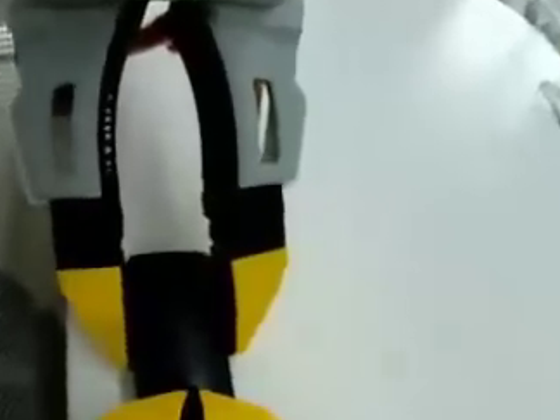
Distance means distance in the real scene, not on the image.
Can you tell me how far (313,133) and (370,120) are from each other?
5.4 centimetres

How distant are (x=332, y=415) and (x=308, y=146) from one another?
0.14m

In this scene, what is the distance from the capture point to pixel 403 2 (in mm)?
409

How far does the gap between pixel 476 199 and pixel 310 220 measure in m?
0.15

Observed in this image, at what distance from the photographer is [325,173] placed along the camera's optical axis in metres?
0.21

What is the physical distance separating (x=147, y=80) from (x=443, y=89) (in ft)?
0.89

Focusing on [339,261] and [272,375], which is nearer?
[272,375]

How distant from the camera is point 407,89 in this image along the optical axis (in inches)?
11.37

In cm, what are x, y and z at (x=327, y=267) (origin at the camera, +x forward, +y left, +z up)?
(18.0, -2.4, -2.8)

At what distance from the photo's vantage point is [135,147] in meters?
0.17

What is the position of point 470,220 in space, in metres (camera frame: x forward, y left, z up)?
(0.240, -0.140, -0.007)

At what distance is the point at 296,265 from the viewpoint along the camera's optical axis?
0.571ft

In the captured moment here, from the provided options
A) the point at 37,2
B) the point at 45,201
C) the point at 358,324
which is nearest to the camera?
the point at 37,2

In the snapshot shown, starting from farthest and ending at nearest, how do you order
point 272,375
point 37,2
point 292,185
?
1. point 292,185
2. point 272,375
3. point 37,2

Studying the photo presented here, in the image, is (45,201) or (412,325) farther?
(412,325)

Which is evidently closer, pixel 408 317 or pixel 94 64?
pixel 94 64

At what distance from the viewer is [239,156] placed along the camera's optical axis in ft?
0.36

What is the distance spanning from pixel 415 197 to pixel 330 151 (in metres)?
0.06

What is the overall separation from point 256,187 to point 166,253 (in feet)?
0.17

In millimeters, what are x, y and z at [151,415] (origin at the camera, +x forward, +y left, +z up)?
(78, 30, -52)

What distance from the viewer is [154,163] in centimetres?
17.3

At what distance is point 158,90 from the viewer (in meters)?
0.20

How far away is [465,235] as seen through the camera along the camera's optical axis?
0.756 ft
